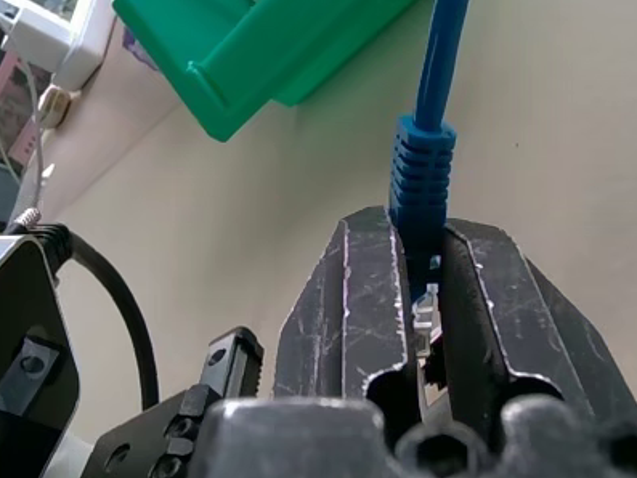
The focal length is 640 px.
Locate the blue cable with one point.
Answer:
(448, 15)

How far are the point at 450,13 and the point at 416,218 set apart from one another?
1.06 inches

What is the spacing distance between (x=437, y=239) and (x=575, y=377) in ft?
0.106

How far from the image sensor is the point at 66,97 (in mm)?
622

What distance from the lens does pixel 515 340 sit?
64 mm

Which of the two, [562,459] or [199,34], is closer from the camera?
[562,459]

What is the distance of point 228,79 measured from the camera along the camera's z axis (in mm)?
228

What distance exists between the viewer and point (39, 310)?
0.119 metres

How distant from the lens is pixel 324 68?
0.236m

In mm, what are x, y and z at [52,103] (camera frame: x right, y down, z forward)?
(-252, -129, 617)

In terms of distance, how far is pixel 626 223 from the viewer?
12.5cm

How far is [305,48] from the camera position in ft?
0.716

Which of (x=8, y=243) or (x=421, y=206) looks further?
(x=8, y=243)

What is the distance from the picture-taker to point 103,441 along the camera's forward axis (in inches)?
4.93

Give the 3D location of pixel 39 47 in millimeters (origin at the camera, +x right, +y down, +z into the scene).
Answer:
(-252, -174, 589)

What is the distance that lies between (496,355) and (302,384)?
0.019m

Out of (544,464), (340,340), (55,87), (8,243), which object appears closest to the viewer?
(544,464)
